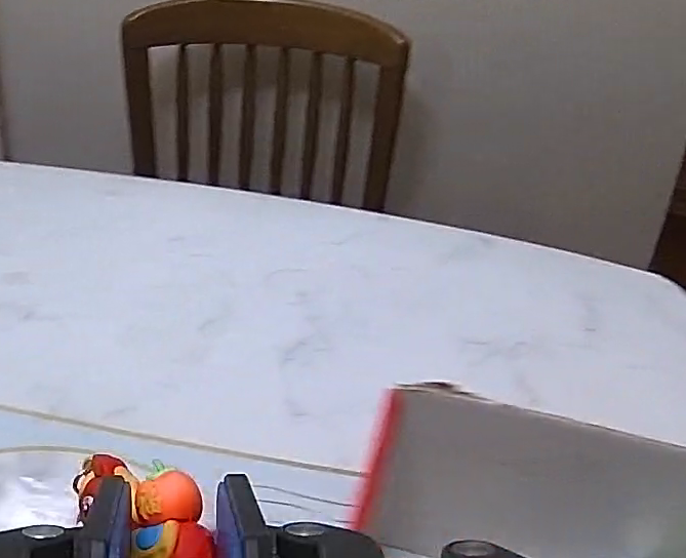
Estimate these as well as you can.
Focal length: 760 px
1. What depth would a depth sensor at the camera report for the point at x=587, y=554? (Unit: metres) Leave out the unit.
0.36
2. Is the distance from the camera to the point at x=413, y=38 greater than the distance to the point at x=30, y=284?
Yes.
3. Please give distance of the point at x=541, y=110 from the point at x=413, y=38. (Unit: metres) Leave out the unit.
0.26
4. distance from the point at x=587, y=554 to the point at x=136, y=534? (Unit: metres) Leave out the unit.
0.31
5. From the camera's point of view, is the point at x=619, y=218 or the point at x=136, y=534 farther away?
point at x=619, y=218
